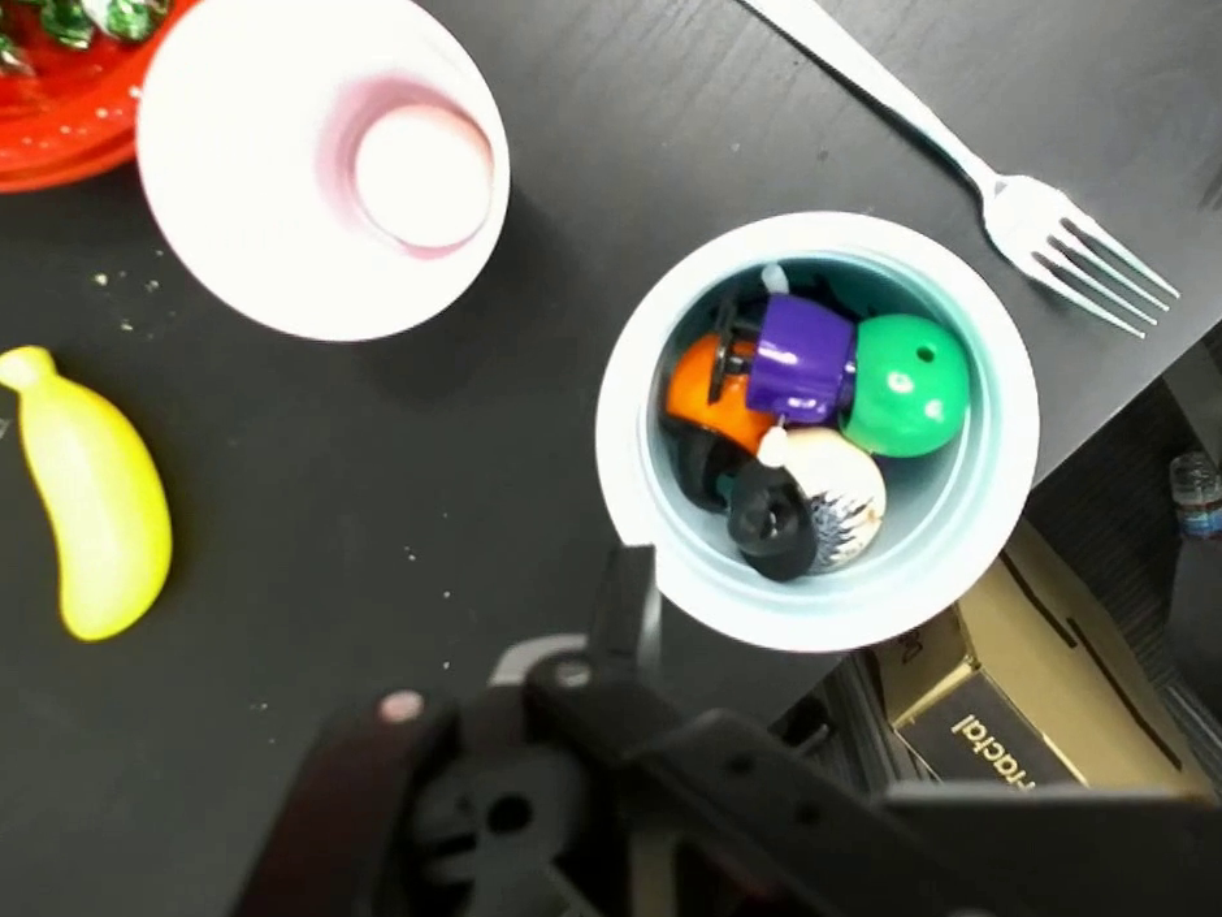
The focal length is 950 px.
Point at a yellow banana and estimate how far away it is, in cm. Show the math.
Location: (95, 494)
Endpoints: (53, 359), (133, 625)
Span in pixels = √((133 − 53)² + (625 − 359)²) = 278 px
Actual span ≈ 8.9 cm
Distance from the camera = focal length × actual span / span in pixels = 950 × 8.9 / 278 = 30.4 cm
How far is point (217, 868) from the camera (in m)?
0.35
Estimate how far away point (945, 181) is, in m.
0.32
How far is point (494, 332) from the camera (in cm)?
31.8
